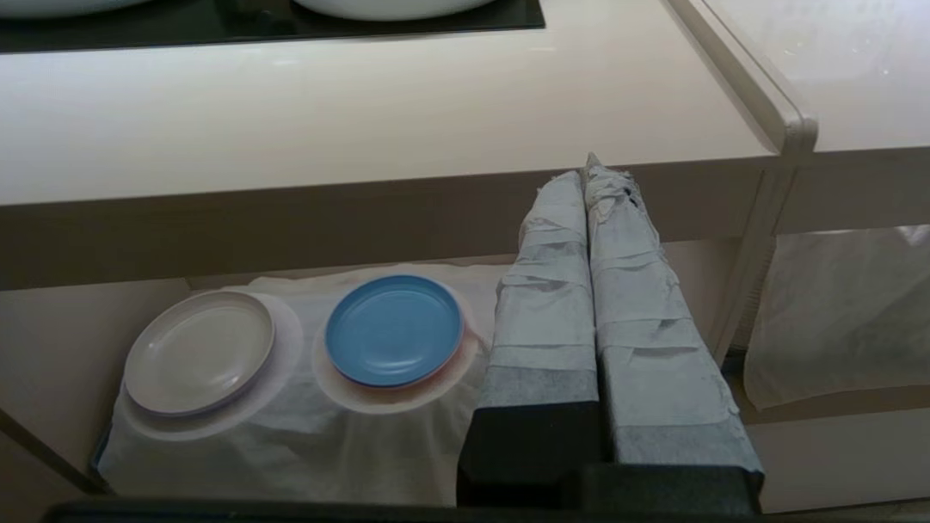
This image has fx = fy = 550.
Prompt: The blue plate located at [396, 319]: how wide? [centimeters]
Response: 18.7 cm

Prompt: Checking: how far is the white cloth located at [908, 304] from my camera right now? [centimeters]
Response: 76.8 cm

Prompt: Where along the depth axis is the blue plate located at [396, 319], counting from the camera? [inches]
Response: 31.7 in

